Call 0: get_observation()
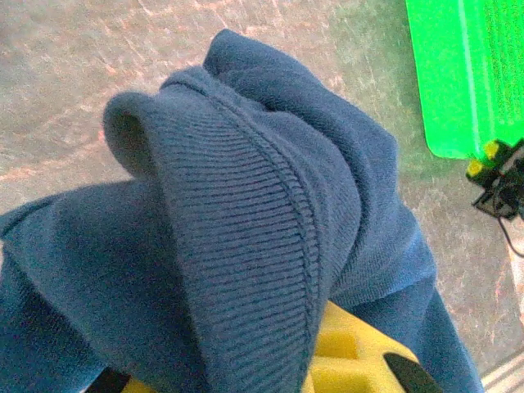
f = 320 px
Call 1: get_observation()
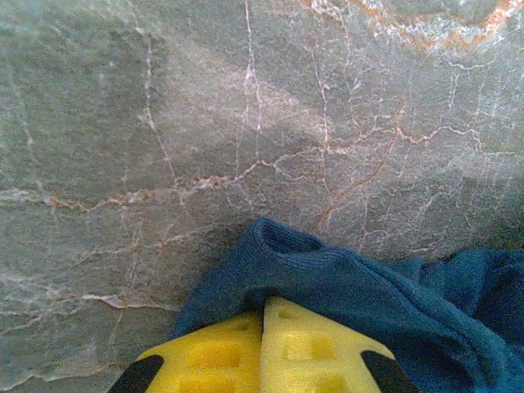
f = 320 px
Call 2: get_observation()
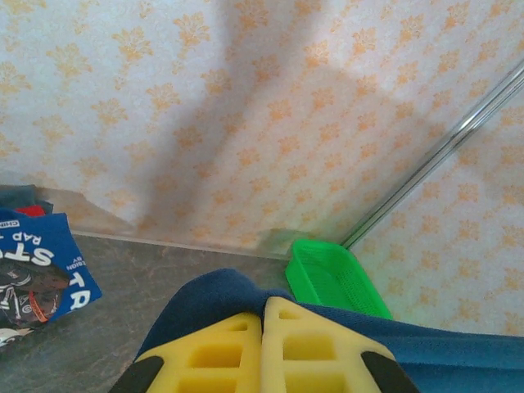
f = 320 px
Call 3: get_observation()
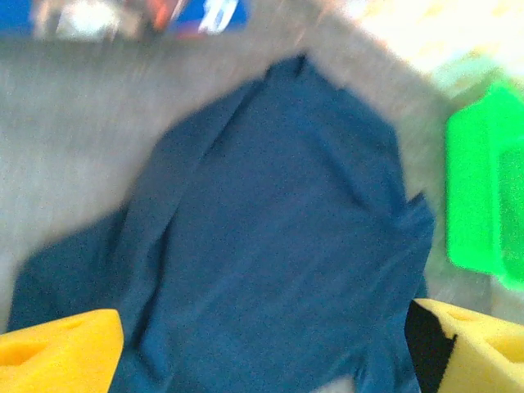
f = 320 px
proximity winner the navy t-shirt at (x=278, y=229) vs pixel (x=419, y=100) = The navy t-shirt at (x=278, y=229).
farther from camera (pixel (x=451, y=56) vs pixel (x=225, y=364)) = Pixel (x=451, y=56).
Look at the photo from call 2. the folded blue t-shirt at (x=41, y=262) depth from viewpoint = 491 millimeters.
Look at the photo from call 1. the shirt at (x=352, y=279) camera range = 81 millimeters.
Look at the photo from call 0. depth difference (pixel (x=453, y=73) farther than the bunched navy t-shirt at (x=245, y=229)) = 374 millimeters.
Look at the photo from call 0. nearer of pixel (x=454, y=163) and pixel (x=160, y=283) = Pixel (x=160, y=283).
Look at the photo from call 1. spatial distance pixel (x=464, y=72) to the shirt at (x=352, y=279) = 77 millimeters.
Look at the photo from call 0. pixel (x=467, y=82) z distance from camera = 413 millimeters.
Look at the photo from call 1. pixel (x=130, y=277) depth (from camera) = 74 millimeters.
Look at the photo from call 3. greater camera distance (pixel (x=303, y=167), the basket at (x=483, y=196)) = The basket at (x=483, y=196).
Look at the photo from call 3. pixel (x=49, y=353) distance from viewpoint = 65 millimeters.
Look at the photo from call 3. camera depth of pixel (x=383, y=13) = 526 millimeters.
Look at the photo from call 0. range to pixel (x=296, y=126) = 77 millimeters.
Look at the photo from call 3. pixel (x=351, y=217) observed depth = 469 millimeters.
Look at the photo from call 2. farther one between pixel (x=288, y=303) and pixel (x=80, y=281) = Pixel (x=80, y=281).
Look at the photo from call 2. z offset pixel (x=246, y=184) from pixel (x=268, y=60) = 197 millimeters.
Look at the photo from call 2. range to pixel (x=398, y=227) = 927 millimeters.
